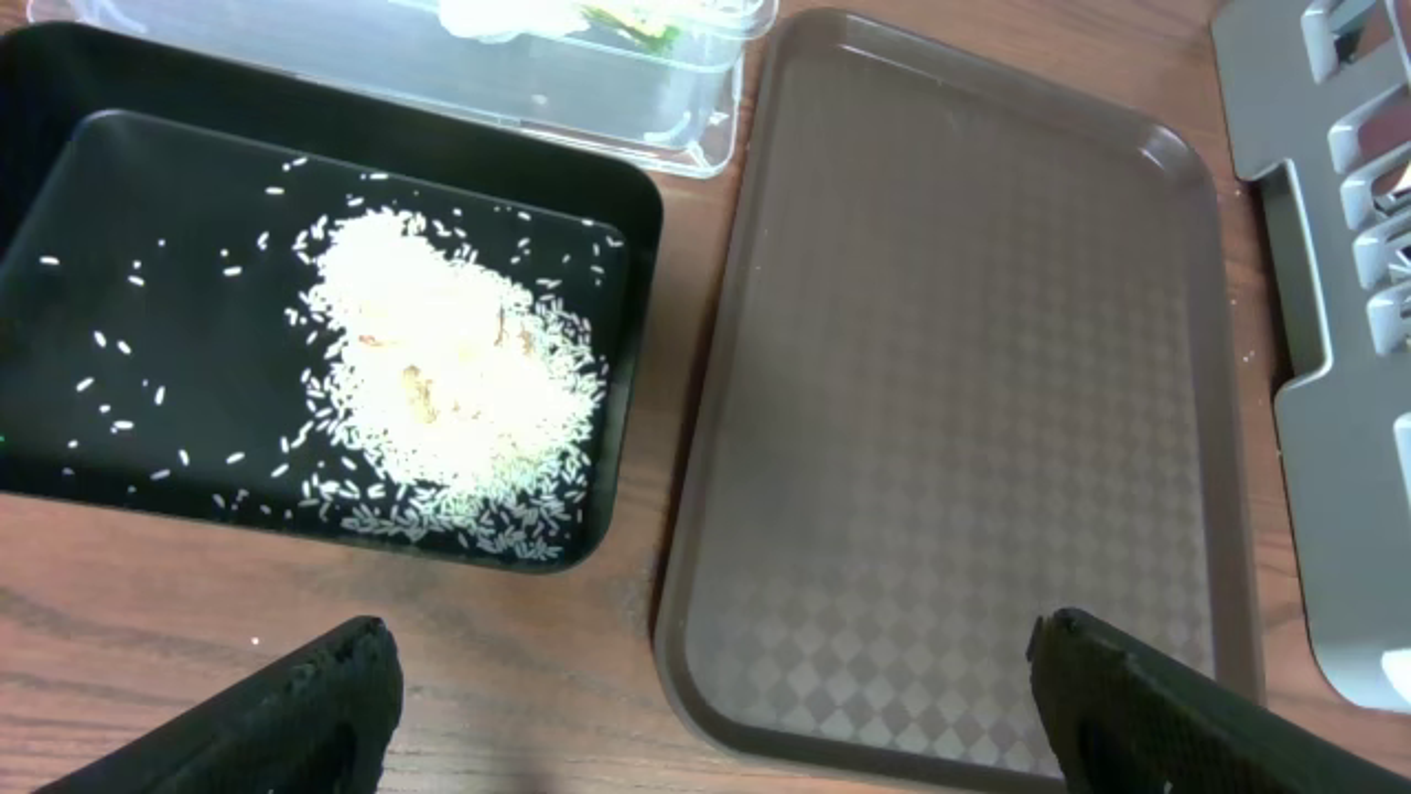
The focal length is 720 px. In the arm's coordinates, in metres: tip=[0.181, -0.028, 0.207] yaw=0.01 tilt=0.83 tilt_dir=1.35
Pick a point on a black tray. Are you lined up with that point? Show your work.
Black tray: at (642, 221)
Spot straight below the gripper: (577, 653)
Offset right in the picture ≈ 0.015 m
Offset up in the picture ≈ 0.196 m
Picture right, in the arm's axes = (cos(yaw), sin(yaw)) = (cos(0.01), sin(0.01)) = (1.000, 0.010)
Picture up, in the arm's axes = (-sin(yaw), cos(yaw)) = (-0.010, 1.000)
Move = offset right * picture right + offset up * picture up = 0.015 * (1.000, 0.010) + 0.196 * (-0.010, 1.000) = (0.013, 0.196) m
New position = tip + move = (0.181, -0.028) + (0.013, 0.196) = (0.194, 0.168) m
Length of the move = sqrt(0.013^2 + 0.196^2) = 0.196 m
Lined up (within 0.02 m)? 0.196 >= 0.02, so no
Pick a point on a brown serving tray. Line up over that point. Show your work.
Brown serving tray: at (968, 378)
Spot straight below the gripper: (577, 653)
Offset right in the picture ≈ 0.193 m
Offset up in the picture ≈ 0.140 m
Picture right, in the arm's axes = (cos(yaw), sin(yaw)) = (cos(0.01), sin(0.01)) = (1.000, 0.010)
Picture up, in the arm's axes = (-sin(yaw), cos(yaw)) = (-0.010, 1.000)
Move = offset right * picture right + offset up * picture up = 0.193 * (1.000, 0.010) + 0.140 * (-0.010, 1.000) = (0.192, 0.142) m
New position = tip + move = (0.181, -0.028) + (0.192, 0.142) = (0.373, 0.114) m
Length of the move = sqrt(0.192^2 + 0.142^2) = 0.239 m
Lined up to begin with (within 0.02 m)? 0.239 >= 0.02, so no
